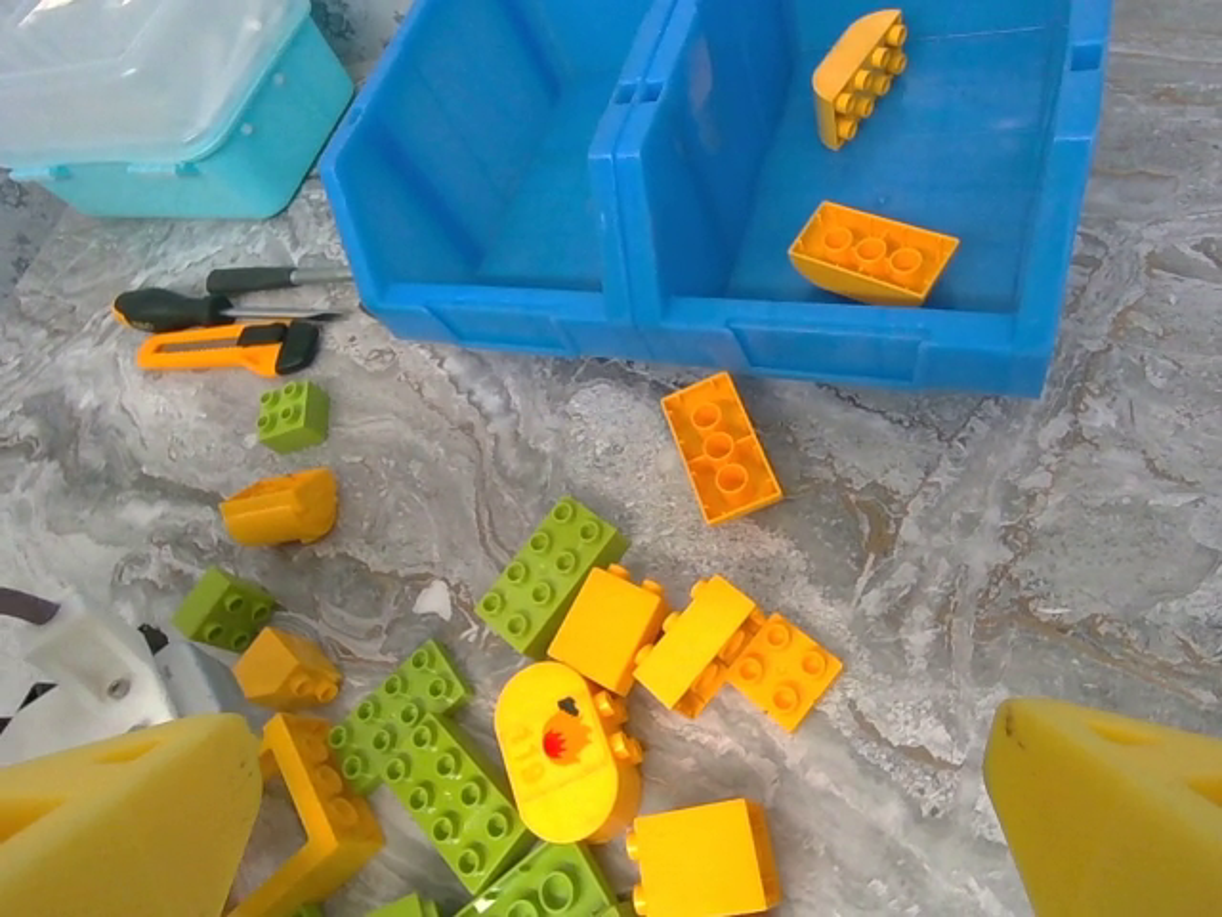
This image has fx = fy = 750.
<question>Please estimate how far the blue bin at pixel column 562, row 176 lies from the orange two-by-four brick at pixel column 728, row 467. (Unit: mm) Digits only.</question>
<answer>236</answer>
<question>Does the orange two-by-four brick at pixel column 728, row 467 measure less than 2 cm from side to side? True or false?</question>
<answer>False</answer>
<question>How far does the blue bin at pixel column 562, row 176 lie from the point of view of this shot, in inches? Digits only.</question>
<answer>17.5</answer>
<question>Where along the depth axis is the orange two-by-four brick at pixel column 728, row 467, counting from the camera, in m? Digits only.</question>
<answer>0.303</answer>
